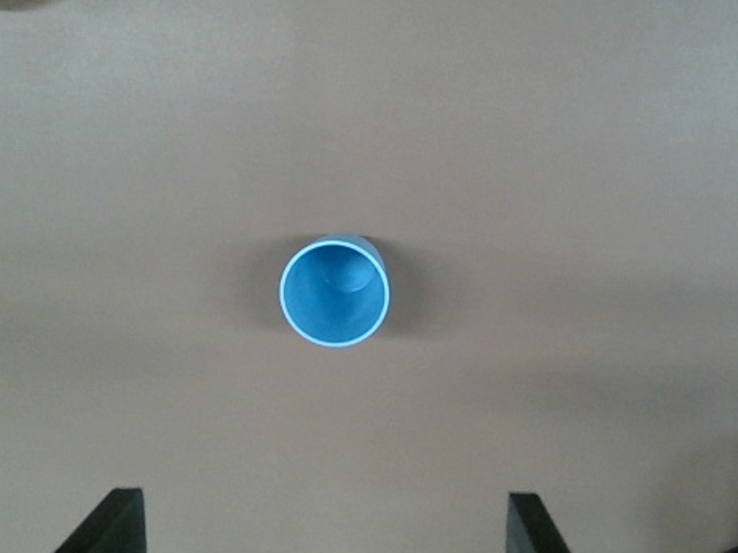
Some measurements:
(1) Okay, point (416,105) versus point (174,434): which one's closer to the camera?
1) point (416,105)
2) point (174,434)
Solution: 1
(2) Estimate how far from the lens point (442,375) is.
1) 87.5 cm
2) 56.2 cm
Solution: 2
(3) Please report the distance between the lens and point (70,265).
1) 55.9 cm
2) 37.6 cm
Solution: 1
